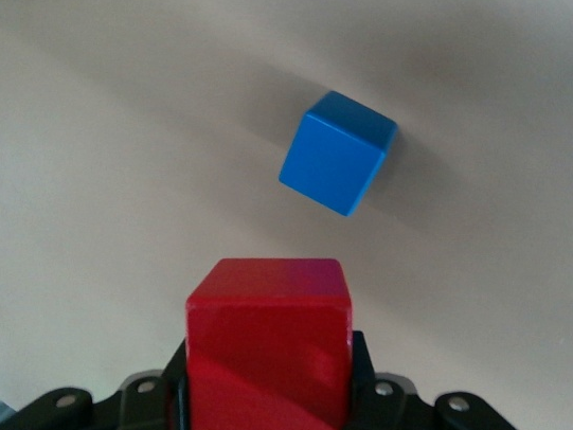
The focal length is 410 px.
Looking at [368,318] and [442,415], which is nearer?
[442,415]

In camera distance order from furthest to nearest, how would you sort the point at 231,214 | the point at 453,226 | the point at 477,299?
1. the point at 231,214
2. the point at 477,299
3. the point at 453,226

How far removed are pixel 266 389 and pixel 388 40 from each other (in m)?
0.195

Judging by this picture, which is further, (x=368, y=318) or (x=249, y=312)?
(x=368, y=318)

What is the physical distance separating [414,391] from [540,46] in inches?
7.45

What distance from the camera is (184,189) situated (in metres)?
0.341

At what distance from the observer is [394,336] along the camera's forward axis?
0.339m

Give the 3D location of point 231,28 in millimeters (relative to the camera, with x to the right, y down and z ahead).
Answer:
(-35, -120, 259)

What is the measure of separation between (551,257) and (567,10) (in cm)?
14.9

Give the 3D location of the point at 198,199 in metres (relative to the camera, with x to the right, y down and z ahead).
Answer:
(-0.072, -0.013, 0.342)

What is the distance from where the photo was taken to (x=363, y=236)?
0.302 meters

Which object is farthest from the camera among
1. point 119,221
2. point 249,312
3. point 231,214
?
point 119,221

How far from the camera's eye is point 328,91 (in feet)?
0.843

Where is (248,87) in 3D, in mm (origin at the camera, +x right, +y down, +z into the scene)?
(-26, -86, 275)

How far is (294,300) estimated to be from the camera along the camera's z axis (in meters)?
0.123

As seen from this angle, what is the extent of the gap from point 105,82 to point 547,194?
12.56 inches

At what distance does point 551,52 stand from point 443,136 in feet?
0.228

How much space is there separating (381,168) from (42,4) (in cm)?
27.3

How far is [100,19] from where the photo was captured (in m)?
0.290

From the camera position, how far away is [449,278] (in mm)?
293

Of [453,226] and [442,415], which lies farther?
[453,226]

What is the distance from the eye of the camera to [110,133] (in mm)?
340

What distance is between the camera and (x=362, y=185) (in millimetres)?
228
